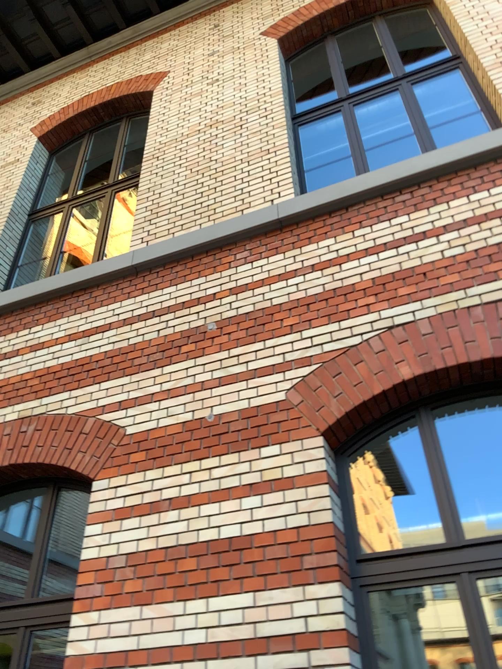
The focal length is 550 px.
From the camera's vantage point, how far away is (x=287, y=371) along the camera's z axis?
352 centimetres

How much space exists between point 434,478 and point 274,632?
1.52 metres

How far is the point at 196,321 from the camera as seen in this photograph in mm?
4090

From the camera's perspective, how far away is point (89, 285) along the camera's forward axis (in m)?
4.83

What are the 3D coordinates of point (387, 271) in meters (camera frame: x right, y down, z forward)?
(0.92, -0.38, 3.71)

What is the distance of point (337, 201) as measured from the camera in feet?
13.9

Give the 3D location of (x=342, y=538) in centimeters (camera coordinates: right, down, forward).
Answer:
(48, 110, 289)

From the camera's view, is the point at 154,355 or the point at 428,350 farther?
the point at 154,355

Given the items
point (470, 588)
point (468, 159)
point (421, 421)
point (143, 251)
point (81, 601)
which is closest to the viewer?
point (470, 588)

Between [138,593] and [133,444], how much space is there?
3.05 feet

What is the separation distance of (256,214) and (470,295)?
1.82 metres

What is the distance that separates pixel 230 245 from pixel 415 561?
8.77 feet

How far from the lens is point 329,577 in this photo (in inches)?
107

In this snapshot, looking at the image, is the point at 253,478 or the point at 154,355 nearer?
the point at 253,478

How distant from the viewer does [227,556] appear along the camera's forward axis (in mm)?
2947

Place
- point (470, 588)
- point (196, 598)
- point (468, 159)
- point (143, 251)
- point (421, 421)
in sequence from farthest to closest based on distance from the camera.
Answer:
point (143, 251) → point (468, 159) → point (421, 421) → point (196, 598) → point (470, 588)

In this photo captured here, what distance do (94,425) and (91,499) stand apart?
21.5 inches

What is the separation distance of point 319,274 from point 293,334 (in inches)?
20.8

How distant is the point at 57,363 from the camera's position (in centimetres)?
438

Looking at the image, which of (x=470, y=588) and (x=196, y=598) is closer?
(x=470, y=588)

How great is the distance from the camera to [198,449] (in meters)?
3.41

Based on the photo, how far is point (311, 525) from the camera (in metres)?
2.90

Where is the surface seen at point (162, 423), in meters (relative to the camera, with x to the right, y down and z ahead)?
(-0.58, 0.63, 3.63)
